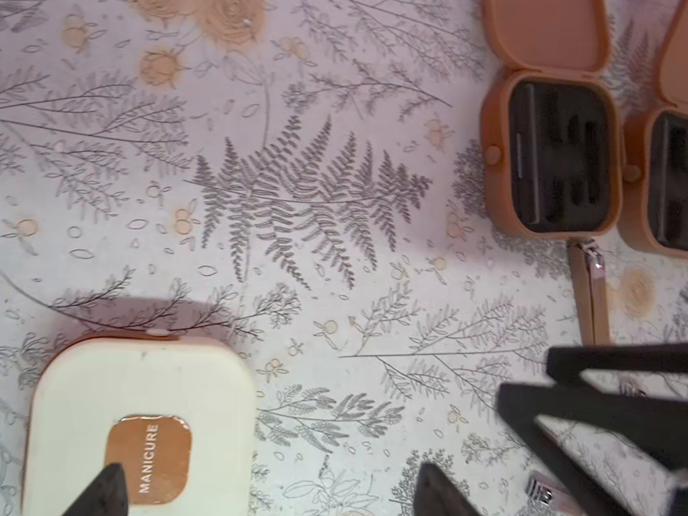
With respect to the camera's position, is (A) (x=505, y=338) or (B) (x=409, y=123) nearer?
(B) (x=409, y=123)

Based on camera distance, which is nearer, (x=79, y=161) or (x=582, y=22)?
(x=79, y=161)

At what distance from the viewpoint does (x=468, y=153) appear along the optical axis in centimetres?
30.6

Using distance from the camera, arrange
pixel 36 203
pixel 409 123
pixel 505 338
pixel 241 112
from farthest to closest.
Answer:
1. pixel 505 338
2. pixel 409 123
3. pixel 241 112
4. pixel 36 203

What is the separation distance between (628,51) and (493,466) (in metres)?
0.313

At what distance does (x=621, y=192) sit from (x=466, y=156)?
11.9 cm

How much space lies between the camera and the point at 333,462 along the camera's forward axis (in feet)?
0.870

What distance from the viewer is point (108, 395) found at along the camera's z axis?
18.8 cm

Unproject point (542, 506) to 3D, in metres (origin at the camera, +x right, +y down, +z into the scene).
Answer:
(0.135, 0.161, 0.334)

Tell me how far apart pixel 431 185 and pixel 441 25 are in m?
0.102

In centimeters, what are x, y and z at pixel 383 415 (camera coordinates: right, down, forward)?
(2.2, 9.1, 27.9)

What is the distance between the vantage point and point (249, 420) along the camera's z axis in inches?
8.53

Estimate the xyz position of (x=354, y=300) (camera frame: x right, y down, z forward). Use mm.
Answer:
(4, 24, 270)

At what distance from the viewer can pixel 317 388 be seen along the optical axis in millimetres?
260

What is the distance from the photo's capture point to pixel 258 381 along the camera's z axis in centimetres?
24.4

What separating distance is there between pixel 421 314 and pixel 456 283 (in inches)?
1.29

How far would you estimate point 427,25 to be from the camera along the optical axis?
291mm

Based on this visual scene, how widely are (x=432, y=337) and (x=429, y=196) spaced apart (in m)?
0.086

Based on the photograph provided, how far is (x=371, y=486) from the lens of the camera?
276 mm

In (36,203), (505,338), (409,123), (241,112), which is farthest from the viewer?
(505,338)

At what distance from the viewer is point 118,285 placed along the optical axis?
0.694 ft

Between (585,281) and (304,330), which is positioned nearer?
(304,330)

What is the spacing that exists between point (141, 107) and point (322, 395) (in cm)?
18.5
